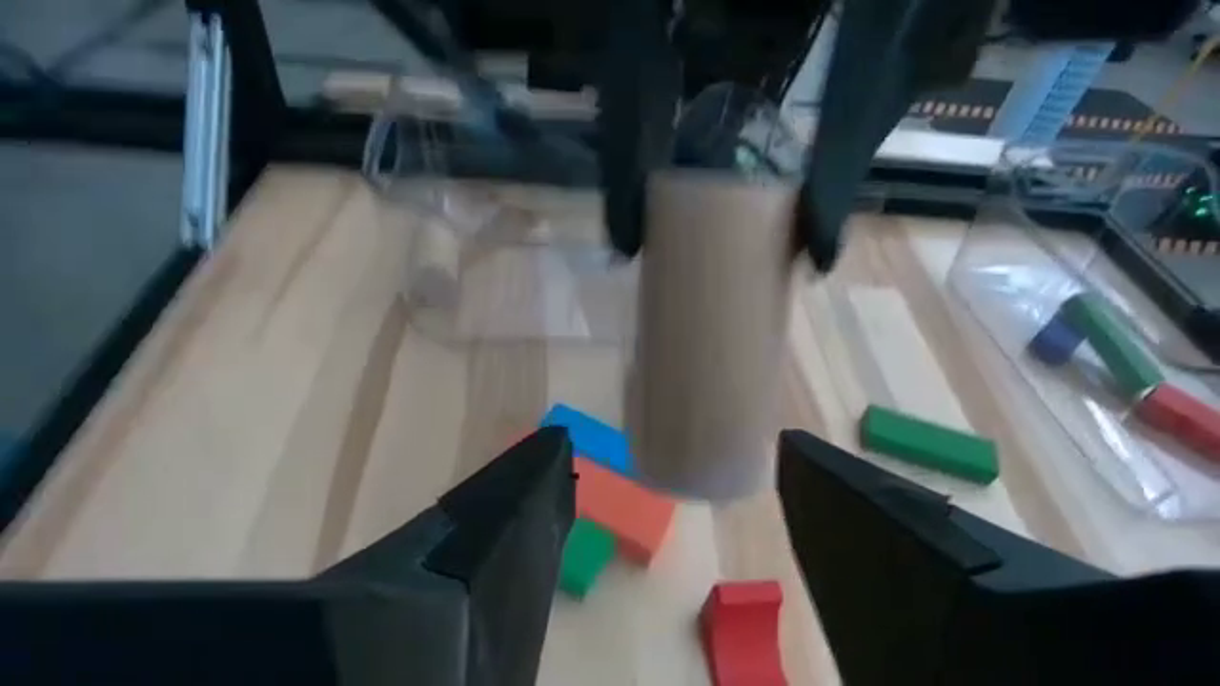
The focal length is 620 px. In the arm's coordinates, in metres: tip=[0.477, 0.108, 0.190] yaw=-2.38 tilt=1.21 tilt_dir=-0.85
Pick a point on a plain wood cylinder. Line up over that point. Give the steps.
Plain wood cylinder: at (715, 326)
Going straight down, the gripper lands at: (664, 510)
Error right in the picture ≈ 0.005 m
Error up in the picture ≈ 0.016 m
Picture right, in the arm's axes = (cos(yaw), sin(yaw)) = (cos(-2.38), sin(-2.38)) = (-0.724, -0.690)
Picture up, in the arm's axes = (-sin(yaw), cos(yaw)) = (0.690, -0.724)
Move = error right × picture right + error up × picture up = 0.005 × (-0.724, -0.690) + 0.016 × (0.690, -0.724) = (0.007, -0.015) m
Goal = tip + move = (0.477, 0.108) + (0.007, -0.015) = (0.484, 0.093) m
Length of the move = √(0.007² + (-0.015)²) = 0.017 m
Lined up to begin with (within 0.02 m)? 0.017 < 0.02, so yes
